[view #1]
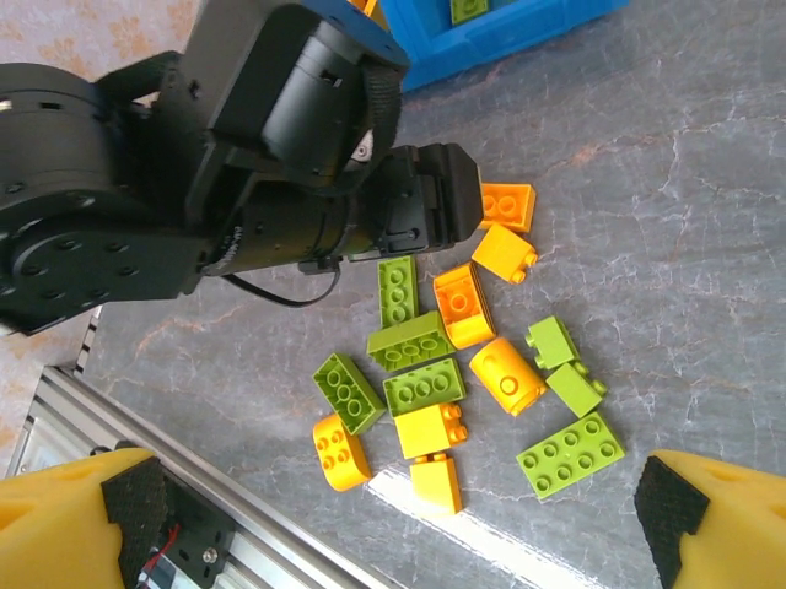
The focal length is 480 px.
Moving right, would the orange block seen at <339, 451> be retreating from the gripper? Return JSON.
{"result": false}

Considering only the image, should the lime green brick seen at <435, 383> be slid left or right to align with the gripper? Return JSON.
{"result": "left"}

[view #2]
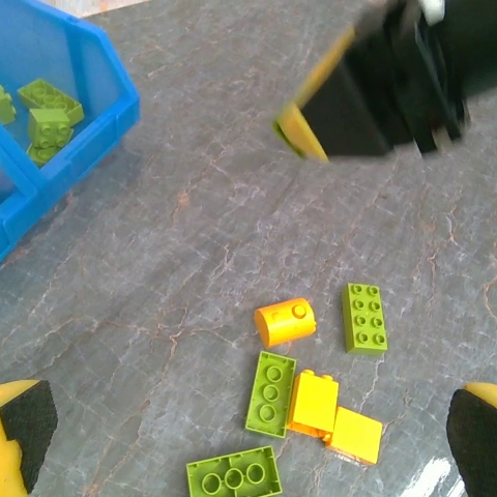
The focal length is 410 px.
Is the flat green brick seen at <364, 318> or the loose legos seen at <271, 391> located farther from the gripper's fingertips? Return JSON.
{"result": "flat green brick"}

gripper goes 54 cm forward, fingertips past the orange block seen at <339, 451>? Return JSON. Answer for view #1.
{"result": true}

